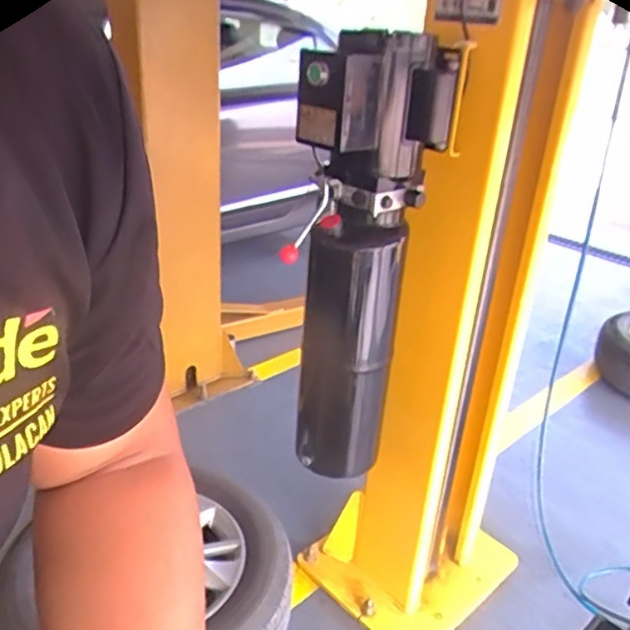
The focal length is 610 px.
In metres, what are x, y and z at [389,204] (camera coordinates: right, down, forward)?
(0.125, -0.185, 1.028)

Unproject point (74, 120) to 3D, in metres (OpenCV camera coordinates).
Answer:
(-0.092, -0.074, 0.233)

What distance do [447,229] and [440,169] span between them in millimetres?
117

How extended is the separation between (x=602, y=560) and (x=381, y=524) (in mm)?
684

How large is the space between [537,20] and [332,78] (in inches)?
17.88

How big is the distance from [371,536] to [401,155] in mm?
996

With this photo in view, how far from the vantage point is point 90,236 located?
0.24 metres

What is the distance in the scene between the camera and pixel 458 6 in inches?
41.59

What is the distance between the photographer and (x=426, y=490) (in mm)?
1443

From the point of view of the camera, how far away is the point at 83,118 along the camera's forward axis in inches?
9.30

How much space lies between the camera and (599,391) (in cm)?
244.5

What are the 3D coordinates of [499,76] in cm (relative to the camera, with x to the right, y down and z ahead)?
(30.7, -39.7, 101.5)

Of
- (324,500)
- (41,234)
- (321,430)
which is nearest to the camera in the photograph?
(41,234)

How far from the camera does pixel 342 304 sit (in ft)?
3.63

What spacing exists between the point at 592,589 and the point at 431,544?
1.292 feet

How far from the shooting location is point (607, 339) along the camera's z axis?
259.1 cm

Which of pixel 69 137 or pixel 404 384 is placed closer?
pixel 69 137

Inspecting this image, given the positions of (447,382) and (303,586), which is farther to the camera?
(303,586)

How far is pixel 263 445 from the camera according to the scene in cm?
231.1

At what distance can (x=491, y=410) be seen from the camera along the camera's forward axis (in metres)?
1.64

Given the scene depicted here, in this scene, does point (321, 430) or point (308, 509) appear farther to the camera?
point (308, 509)

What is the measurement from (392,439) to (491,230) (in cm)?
59.9

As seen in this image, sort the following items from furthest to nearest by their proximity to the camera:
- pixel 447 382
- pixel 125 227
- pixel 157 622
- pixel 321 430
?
pixel 447 382, pixel 321 430, pixel 157 622, pixel 125 227
